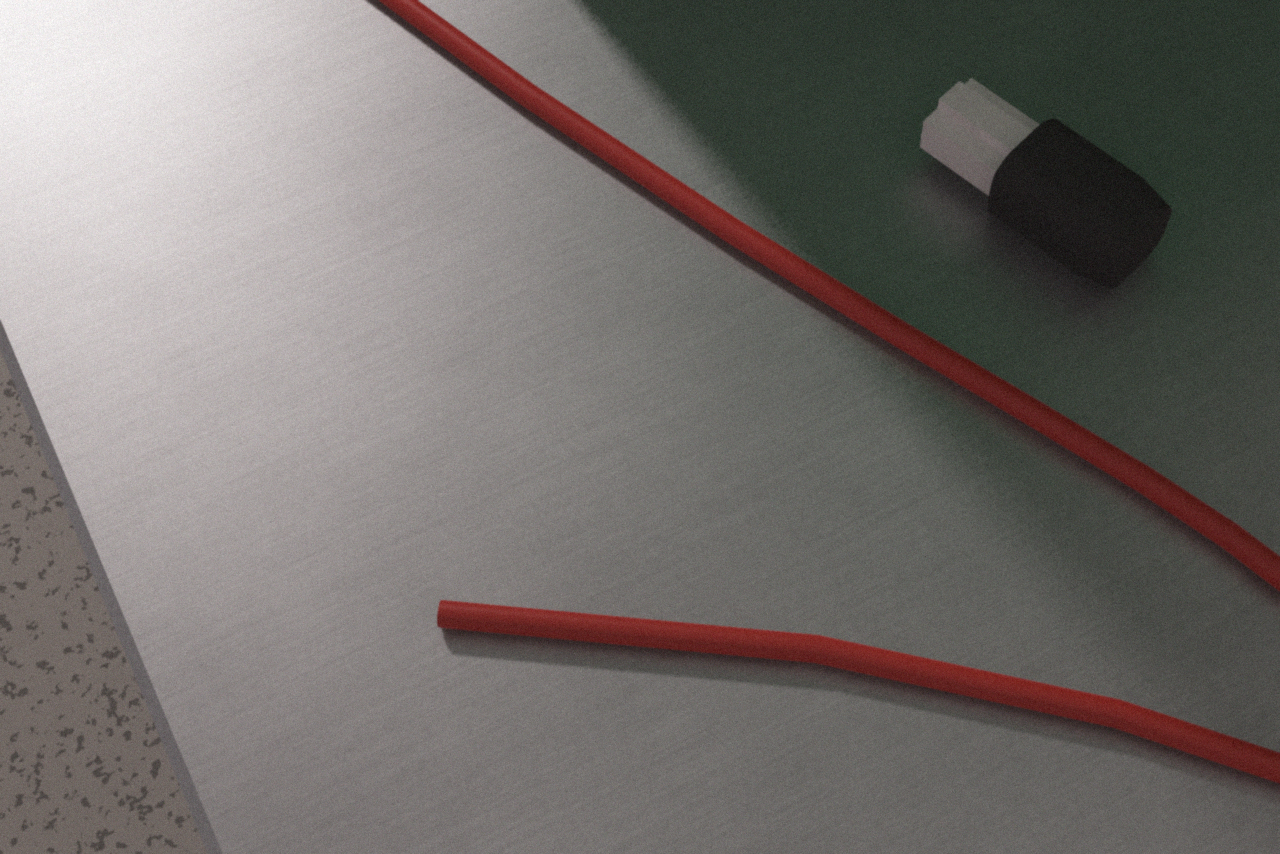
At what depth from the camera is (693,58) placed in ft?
1.048

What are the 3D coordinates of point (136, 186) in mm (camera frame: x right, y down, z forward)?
(-81, -39, 310)

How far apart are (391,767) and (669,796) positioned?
3.8cm

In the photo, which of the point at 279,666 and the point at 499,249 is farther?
the point at 499,249

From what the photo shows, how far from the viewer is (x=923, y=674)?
0.261 meters

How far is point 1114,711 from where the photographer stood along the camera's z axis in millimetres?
258

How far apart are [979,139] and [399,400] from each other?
9.8 cm

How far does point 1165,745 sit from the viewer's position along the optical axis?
0.259m

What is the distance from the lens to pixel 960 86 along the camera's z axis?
29.9cm

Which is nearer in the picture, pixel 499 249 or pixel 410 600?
pixel 410 600

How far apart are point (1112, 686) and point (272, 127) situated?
0.524 feet

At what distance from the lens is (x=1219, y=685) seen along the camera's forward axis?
0.863 ft

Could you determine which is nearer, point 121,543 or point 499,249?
point 121,543

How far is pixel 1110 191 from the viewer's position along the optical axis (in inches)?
11.27

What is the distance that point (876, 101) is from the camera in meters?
0.314

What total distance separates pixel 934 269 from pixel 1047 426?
0.109ft

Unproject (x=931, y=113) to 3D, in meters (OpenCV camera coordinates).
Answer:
(0.045, -0.049, 0.299)

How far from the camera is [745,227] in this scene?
0.977 ft

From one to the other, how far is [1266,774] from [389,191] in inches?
6.23

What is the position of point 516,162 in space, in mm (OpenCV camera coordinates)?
(-20, -43, 310)

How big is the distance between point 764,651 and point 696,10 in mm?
118
